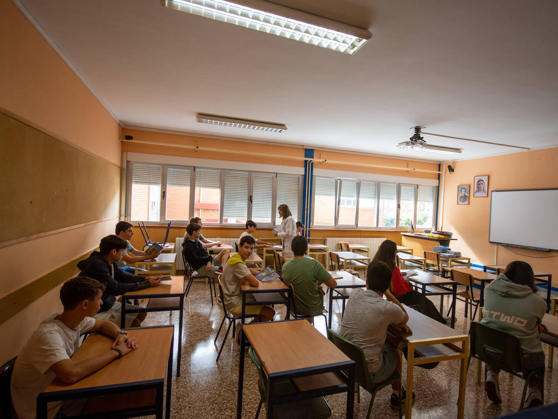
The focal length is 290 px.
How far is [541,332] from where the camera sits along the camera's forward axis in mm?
2149

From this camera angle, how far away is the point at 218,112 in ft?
15.8

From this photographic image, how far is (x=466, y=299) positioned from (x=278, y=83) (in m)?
3.96

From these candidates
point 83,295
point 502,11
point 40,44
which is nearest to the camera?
point 83,295

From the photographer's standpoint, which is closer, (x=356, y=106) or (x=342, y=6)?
(x=342, y=6)

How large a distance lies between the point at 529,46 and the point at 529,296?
2.07 metres

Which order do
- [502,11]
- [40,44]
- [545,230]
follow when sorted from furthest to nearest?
[545,230] > [40,44] > [502,11]

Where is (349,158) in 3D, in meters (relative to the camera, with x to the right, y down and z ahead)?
(1.85, -1.33, 7.41)

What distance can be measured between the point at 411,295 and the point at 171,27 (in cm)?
349

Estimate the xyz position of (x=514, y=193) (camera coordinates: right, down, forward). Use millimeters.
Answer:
(5240, -362, 6127)

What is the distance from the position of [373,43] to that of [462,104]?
6.88 feet

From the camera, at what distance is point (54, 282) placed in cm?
288

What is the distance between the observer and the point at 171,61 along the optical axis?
3.07 metres

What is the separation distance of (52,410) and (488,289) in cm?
304

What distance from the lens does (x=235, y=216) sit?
21.8 ft

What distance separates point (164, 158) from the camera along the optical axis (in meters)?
6.09

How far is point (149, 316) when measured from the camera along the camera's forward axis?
12.9 feet

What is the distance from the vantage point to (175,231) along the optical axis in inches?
243

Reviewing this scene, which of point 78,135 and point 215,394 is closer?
point 215,394

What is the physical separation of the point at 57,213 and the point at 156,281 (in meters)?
1.25

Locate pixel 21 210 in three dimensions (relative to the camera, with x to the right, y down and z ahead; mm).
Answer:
(-1957, 5, 2277)

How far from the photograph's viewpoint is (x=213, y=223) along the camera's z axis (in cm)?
645

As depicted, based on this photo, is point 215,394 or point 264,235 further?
point 264,235
